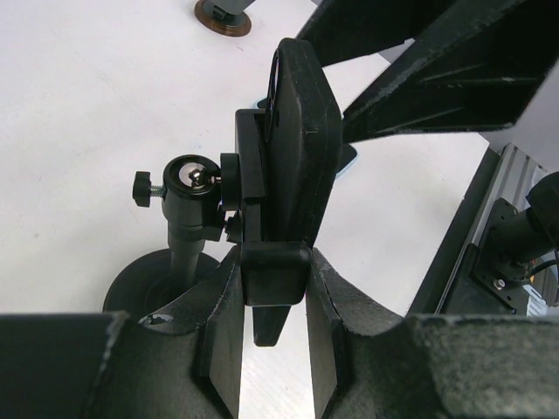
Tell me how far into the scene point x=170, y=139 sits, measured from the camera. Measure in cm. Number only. 38.2
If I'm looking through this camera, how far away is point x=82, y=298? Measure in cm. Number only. 26.6
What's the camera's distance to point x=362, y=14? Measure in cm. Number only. 16.6
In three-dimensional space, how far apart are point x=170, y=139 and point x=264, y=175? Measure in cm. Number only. 27.4
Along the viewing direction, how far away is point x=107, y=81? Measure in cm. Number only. 39.3
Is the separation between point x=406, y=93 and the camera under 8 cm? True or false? False.
